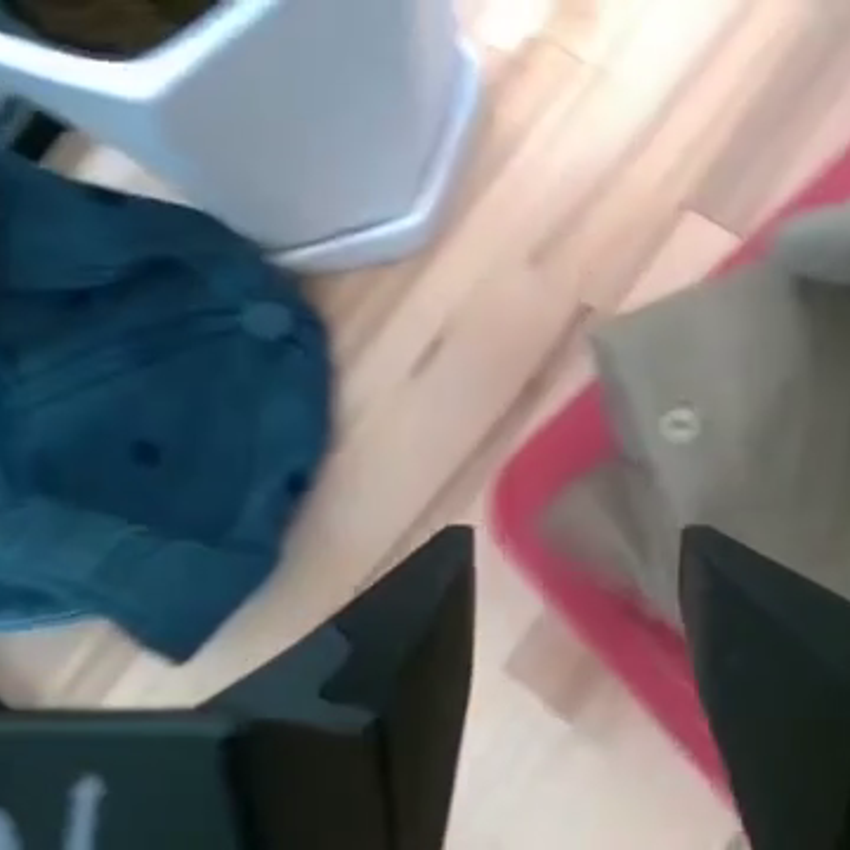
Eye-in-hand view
Prompt: Find the distance between the blue denim hat and the camera. I need it in meters.
Response: It's about 0.281m away.

Prompt: Left or right: which way must the jaws travel to line up with the blue denim hat?
Response: The answer is left.

